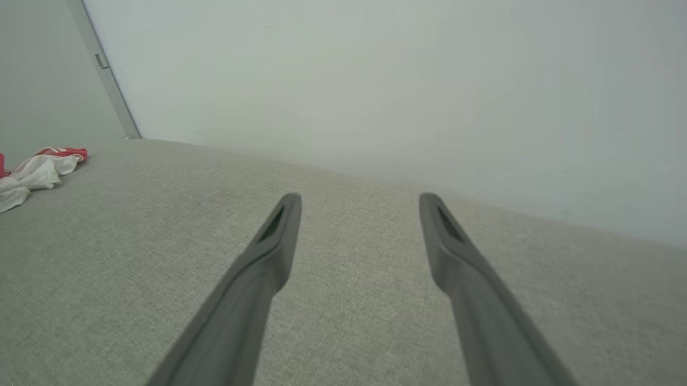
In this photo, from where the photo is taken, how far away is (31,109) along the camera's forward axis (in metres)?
0.673

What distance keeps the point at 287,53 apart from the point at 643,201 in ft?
1.934

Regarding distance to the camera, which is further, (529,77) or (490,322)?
(529,77)

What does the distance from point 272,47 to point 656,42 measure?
1.762ft

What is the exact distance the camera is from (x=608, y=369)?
0.512 feet

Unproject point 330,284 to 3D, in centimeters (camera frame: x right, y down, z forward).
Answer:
(-1.0, 6.7, 22.0)

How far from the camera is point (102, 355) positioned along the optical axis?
184mm

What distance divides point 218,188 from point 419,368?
0.284 meters

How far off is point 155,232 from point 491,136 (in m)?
0.439

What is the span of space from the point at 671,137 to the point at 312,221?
445 millimetres

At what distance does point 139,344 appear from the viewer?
7.45 inches

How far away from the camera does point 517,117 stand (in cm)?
39.9

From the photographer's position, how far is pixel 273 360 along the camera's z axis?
0.577 feet

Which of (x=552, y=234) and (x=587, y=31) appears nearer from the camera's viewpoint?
(x=552, y=234)

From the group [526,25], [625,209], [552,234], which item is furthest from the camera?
[625,209]

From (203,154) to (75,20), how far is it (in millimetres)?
620

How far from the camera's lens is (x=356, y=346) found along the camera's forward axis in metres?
0.179

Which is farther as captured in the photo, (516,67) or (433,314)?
(516,67)

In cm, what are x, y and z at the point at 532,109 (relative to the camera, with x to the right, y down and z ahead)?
(25.7, -11.4, 38.6)

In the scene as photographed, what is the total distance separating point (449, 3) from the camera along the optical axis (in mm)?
370

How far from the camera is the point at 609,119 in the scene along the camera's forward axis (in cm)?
35.0

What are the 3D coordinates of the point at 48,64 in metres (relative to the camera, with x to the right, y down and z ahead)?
(-0.694, -0.302, 0.680)

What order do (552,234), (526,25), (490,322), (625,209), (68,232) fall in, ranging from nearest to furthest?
(490,322), (552,234), (68,232), (526,25), (625,209)
